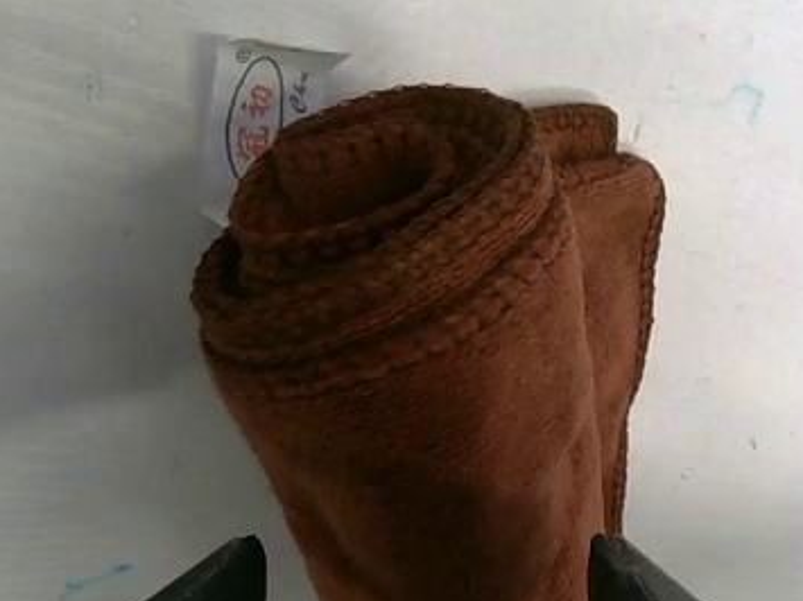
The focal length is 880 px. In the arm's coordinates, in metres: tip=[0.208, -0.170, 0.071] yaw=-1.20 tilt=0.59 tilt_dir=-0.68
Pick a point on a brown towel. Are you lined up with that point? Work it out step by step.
Brown towel: at (421, 299)
Where the gripper would land: (429, 548)
Offset right in the image ≈ -0.001 m
Offset up in the image ≈ 0.047 m
Image right, in the arm's axes = (cos(yaw), sin(yaw)) = (cos(-1.20), sin(-1.20)) = (0.362, -0.932)
Image up, in the arm's axes = (-sin(yaw), cos(yaw)) = (0.932, 0.362)
Move = offset right × image right + offset up × image up = -0.001 × (0.362, -0.932) + 0.047 × (0.932, 0.362) = (0.043, 0.018) m
Target = tip + move = (0.208, -0.170) + (0.043, 0.018) = (0.251, -0.152) m
Distance to move = √(0.043² + 0.018²) = 0.047 m
Lined up (within 0.02 m)? 0.047 ≥ 0.02, so no
